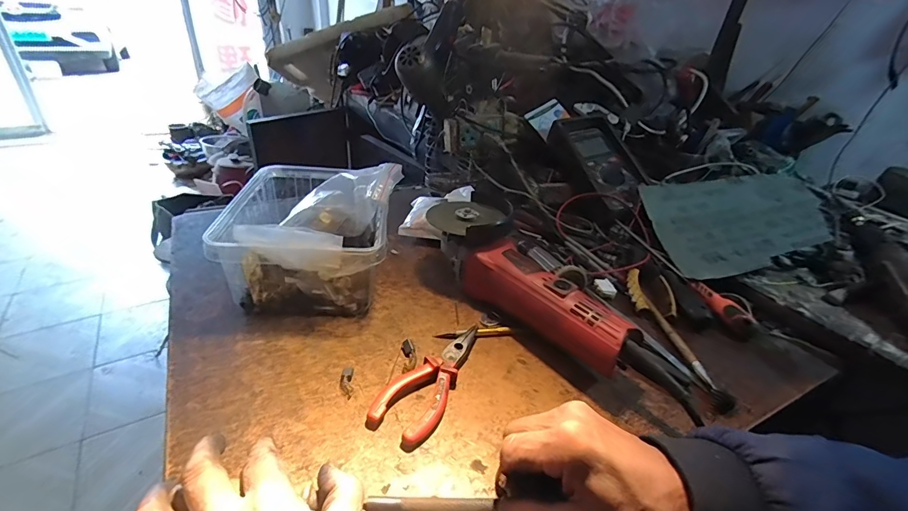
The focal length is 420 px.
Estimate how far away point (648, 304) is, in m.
0.466
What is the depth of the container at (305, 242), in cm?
49.6
